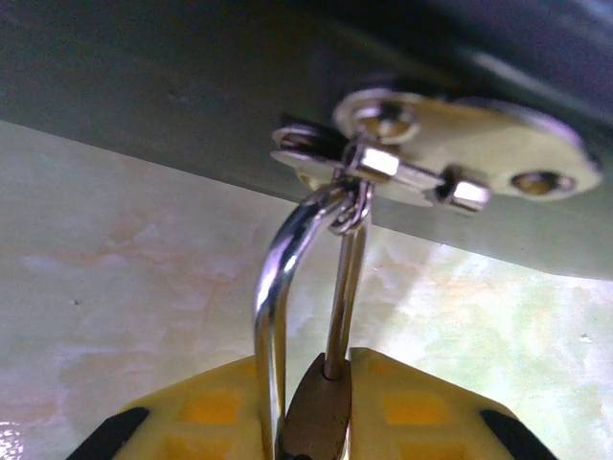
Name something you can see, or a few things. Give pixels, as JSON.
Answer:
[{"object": "brass padlock", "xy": [318, 414]}, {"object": "metal hasp", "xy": [421, 172]}]

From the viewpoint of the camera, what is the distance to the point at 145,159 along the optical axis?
90 millimetres

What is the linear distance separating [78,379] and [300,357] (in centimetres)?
5.6

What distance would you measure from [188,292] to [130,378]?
0.025m

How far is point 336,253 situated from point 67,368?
7.4 cm

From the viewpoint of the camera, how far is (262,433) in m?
0.061

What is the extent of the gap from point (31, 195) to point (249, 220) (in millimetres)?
51

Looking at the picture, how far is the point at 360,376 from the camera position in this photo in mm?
76

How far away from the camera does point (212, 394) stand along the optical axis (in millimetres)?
70

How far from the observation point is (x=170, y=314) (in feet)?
0.315

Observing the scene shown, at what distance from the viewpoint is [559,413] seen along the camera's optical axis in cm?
13.8

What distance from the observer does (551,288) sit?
0.450ft

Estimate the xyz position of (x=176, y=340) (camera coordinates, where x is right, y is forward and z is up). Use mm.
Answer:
(-33, 97, -29)

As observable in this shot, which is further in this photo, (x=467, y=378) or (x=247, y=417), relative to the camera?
(x=467, y=378)

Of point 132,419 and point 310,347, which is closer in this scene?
point 132,419

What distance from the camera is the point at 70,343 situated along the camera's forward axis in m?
0.089

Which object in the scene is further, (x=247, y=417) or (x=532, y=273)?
(x=532, y=273)

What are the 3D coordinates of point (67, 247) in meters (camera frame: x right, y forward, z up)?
(-0.057, 0.089, -0.004)
